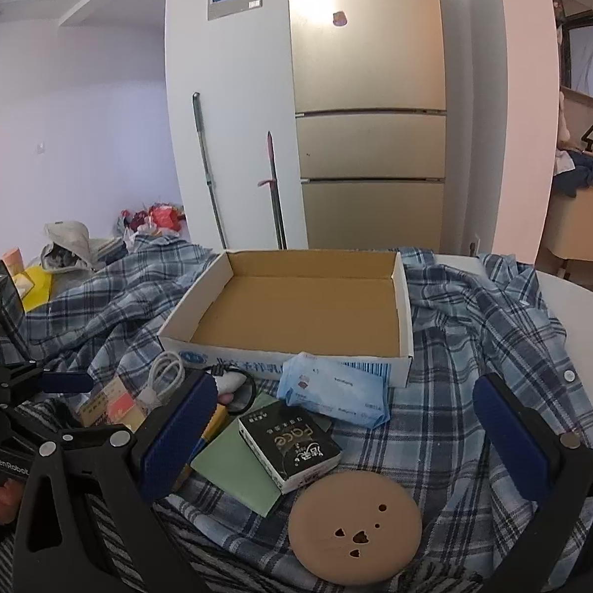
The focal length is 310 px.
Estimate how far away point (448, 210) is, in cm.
156.2
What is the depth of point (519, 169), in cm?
98.5
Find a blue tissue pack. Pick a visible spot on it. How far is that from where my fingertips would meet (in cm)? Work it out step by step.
Where the fingertips would meet: pixel (345, 369), depth ≈ 12.9 cm
Blue tissue pack: pixel (320, 385), depth ≈ 21.1 cm
Ahead = object depth - fingertip depth = 21.1 - 12.9 = 8.2 cm
Right of the fingertips ≈ -1.7 cm
Down from the fingertips ≈ 3.5 cm
Straight-line distance = √(ahead² + right² + down²) = √(8.2² + (-1.7)² + 3.5²) = 9.1 cm
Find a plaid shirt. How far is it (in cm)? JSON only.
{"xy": [472, 325], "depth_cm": 30.2}
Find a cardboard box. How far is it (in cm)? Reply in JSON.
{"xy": [259, 306], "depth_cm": 35.8}
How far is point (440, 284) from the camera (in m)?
0.35
